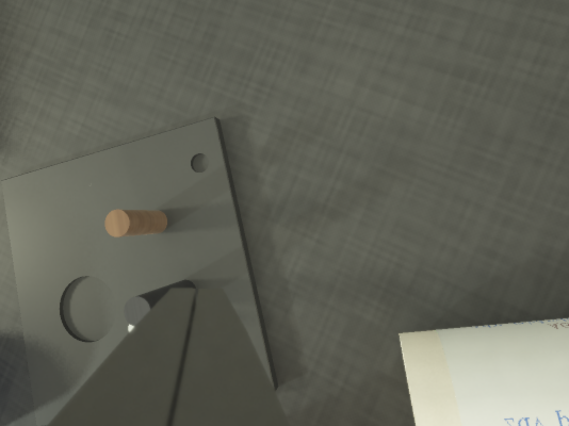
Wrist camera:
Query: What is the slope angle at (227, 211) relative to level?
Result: 0°
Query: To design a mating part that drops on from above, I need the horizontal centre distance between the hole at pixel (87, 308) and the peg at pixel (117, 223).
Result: 6.4 cm
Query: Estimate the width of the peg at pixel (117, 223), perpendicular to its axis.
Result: 1.3 cm
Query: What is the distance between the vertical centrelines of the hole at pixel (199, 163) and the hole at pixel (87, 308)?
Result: 10.3 cm
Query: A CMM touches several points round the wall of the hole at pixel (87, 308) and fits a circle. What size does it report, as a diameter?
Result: 3.6 cm
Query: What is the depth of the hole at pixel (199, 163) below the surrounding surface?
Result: 0.3 cm
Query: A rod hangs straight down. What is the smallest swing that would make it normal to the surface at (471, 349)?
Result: 60°
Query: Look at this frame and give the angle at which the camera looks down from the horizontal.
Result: 79°
